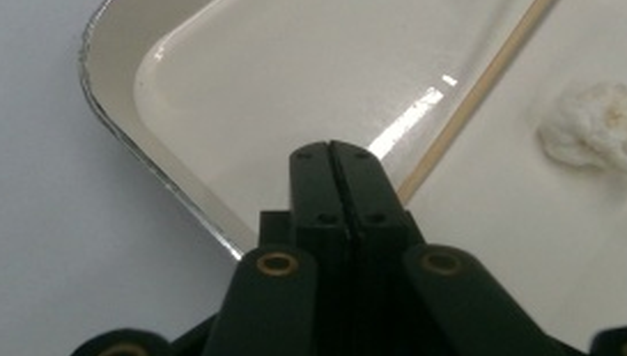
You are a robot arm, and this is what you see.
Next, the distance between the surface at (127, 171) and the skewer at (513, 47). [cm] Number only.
10.9
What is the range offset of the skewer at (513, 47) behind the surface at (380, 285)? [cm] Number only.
6.4
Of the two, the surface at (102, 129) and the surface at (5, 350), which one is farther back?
surface at (102, 129)
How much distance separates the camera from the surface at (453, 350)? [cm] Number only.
5.7
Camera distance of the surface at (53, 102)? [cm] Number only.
12.8
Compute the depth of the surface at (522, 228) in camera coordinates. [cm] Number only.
12.0
